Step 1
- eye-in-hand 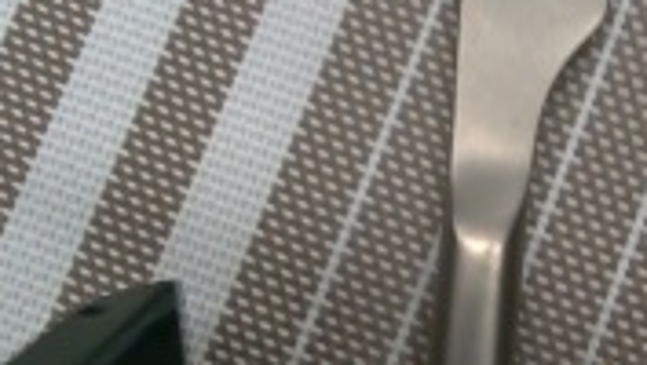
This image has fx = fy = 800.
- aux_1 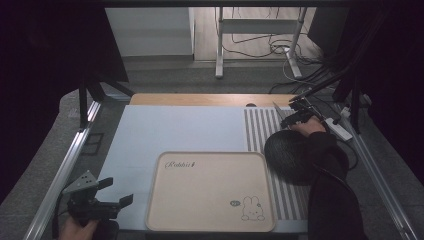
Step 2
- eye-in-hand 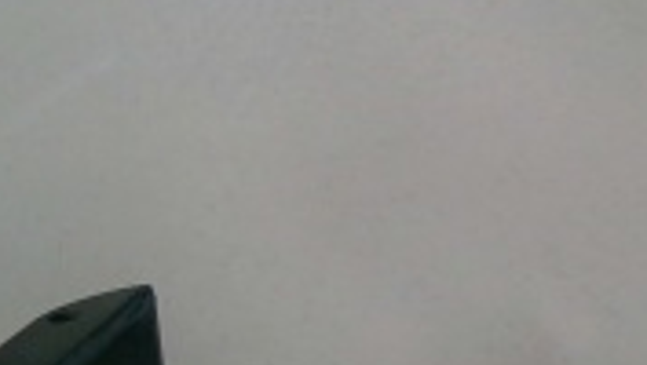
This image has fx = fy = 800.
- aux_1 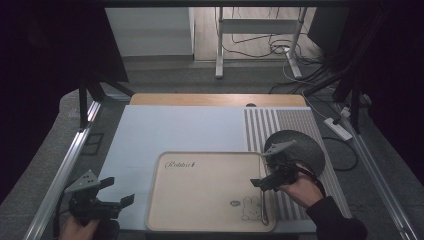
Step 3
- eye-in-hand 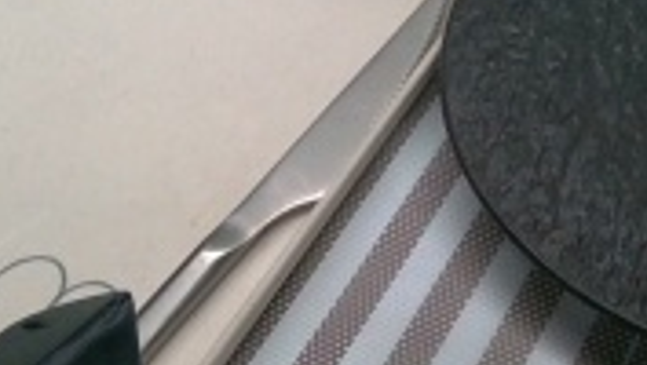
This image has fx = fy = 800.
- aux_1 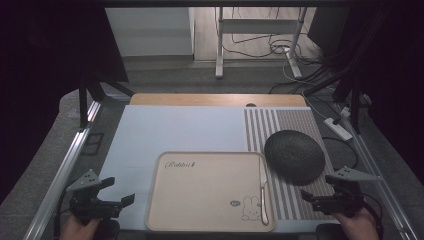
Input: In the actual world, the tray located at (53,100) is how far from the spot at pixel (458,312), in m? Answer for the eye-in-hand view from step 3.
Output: 0.168
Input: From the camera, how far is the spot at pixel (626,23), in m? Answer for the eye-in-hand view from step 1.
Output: 0.112
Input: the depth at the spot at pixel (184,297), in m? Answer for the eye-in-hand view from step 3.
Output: 0.234
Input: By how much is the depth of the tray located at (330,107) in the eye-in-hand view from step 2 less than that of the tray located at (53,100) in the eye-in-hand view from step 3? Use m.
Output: 0.104
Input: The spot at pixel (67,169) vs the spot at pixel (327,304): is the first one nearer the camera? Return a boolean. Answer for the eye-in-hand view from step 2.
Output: False
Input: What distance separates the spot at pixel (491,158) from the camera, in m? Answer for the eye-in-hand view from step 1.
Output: 0.110
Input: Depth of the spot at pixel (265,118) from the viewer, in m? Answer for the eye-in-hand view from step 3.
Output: 0.273
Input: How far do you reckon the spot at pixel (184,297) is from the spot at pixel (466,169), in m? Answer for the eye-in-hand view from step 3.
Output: 0.088
